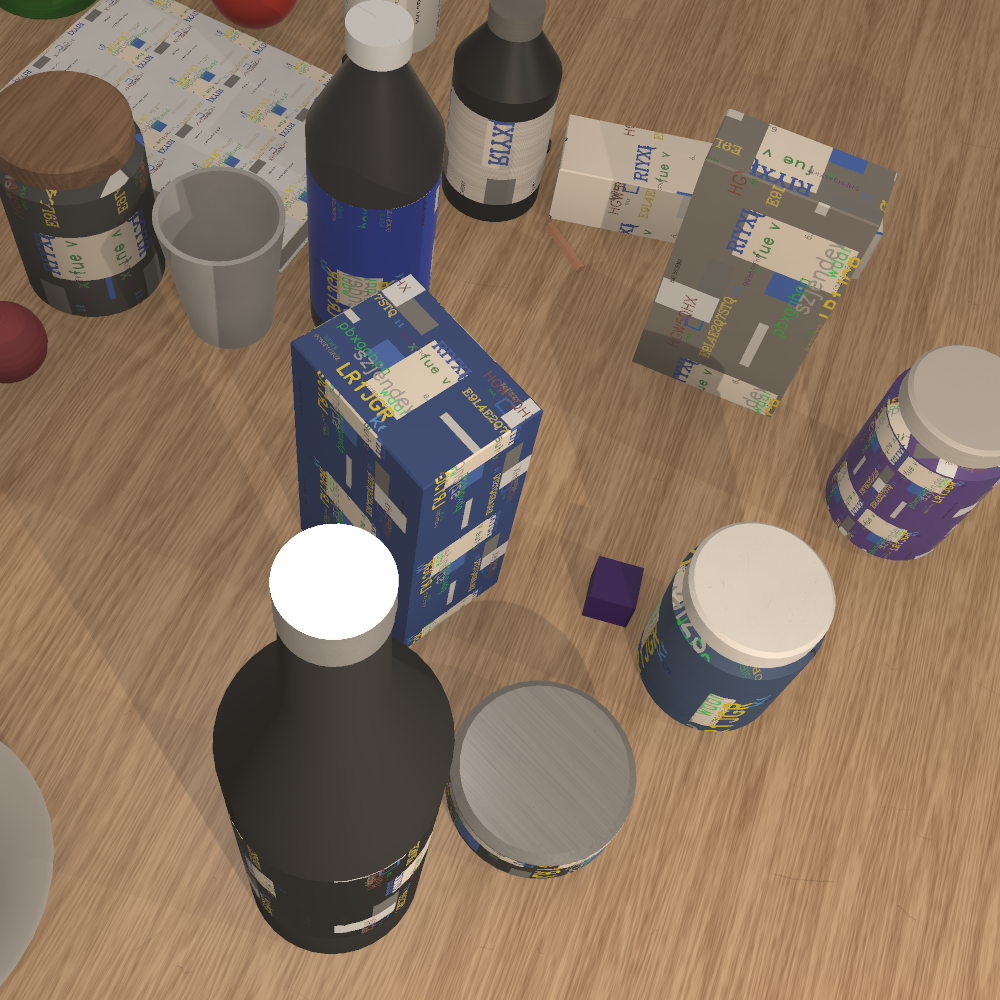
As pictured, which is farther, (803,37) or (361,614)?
(803,37)

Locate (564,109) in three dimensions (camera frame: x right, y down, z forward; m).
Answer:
(0.042, -0.257, 0.794)

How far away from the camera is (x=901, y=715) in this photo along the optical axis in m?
0.612

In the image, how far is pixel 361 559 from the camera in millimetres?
286

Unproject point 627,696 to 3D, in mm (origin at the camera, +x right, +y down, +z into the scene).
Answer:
(63, 98, 600)

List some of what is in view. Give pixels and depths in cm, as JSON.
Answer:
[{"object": "can", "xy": [540, 779], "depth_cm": 53.8}]

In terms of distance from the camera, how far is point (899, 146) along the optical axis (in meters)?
0.815

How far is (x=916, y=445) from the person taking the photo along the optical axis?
1.893 feet

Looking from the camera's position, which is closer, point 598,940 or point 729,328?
point 598,940

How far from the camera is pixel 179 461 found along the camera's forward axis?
634mm

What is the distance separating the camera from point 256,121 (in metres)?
0.731

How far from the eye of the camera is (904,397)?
1.894 ft

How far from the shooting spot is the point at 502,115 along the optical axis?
2.183ft

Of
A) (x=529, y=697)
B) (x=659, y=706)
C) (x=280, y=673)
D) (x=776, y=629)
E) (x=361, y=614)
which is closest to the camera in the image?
(x=361, y=614)

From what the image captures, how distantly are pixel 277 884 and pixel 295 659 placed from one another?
158 mm

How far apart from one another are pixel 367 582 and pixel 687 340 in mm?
420

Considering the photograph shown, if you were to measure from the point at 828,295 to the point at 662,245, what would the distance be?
17.0 cm

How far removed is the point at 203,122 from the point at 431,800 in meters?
0.500
